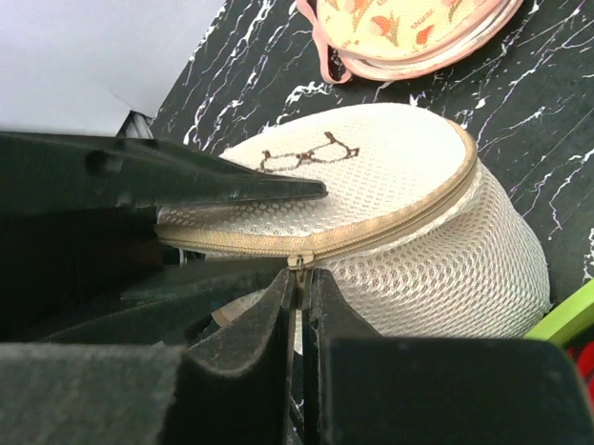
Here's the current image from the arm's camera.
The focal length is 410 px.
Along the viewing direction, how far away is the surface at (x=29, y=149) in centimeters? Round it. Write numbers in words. Eleven centimetres
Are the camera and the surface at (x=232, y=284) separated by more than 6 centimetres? Yes
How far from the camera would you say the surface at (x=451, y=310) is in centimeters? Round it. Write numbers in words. Seventeen centimetres
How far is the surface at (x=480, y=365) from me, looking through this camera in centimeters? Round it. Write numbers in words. Three centimetres
